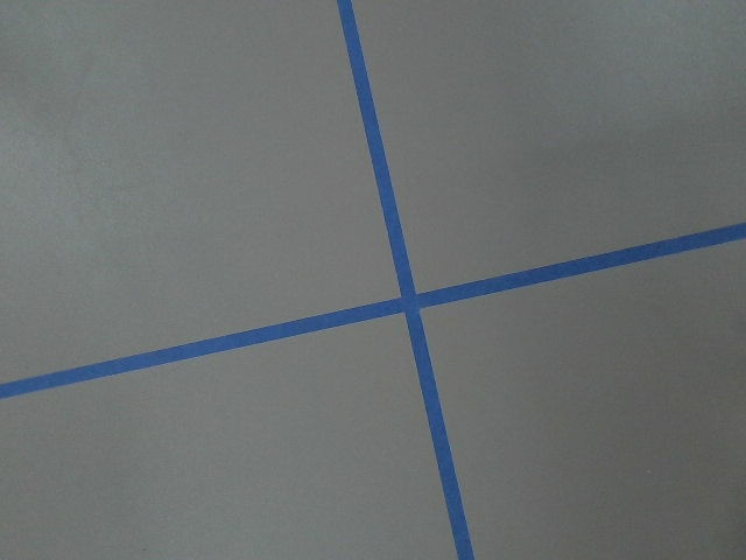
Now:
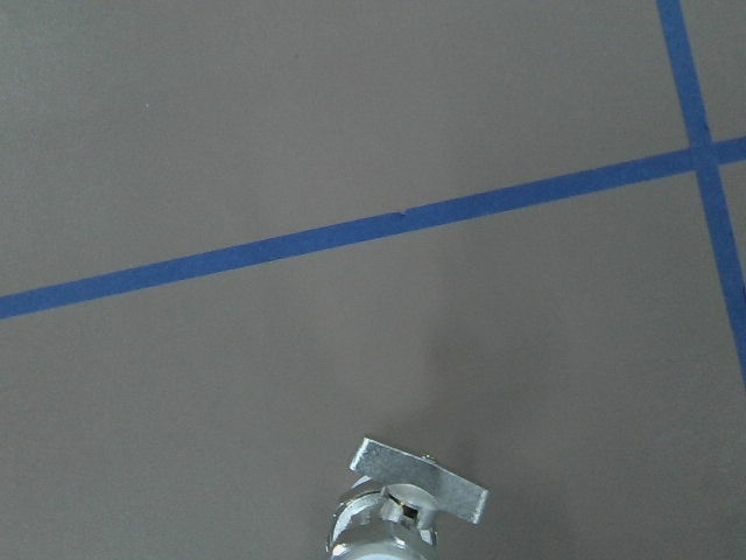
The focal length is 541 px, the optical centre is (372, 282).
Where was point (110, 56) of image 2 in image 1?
[599, 109]
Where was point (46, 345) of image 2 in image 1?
[559, 303]
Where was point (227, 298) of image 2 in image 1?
[690, 269]
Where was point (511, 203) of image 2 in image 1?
out of view
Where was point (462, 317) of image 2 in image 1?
out of view
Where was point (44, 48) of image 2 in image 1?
[552, 104]
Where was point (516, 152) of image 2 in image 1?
out of view
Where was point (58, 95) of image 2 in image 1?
[563, 134]
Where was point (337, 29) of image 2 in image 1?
out of view
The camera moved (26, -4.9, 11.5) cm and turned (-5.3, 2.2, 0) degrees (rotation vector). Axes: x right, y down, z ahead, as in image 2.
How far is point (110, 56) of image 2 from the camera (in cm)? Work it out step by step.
In image 1: (599, 109)
Lens distortion: small
Corrected for the turn = (599, 109) rotated by (5.3, -2.2, 0) degrees = (582, 55)
Disparity in x = 582 - 110 = 472 px
Pixels from centre = 582 - 372 = 210 px
Depth = (focal length * move right - pixels from centre * move ahead) / disparity = (541 * 26 - 210 * 11.5) / 472 = (14066 - 2415) / 472 = 11651 / 472 = 24.7 cm
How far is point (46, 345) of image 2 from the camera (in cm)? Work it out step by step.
In image 1: (559, 303)
Lens distortion: small
Corrected for the turn = (559, 303) rotated by (5.3, -2.2, 0) degrees = (536, 253)
Disparity in x = 536 - 46 = 490 px
Pixels from centre = 536 - 372 = 164 px
Depth = (focal length * move right - pixels from centre * move ahead) / disparity = (541 * 26 - 164 * 11.5) / 490 = (14066 - 1886) / 490 = 12180 / 490 = 24.9 cm
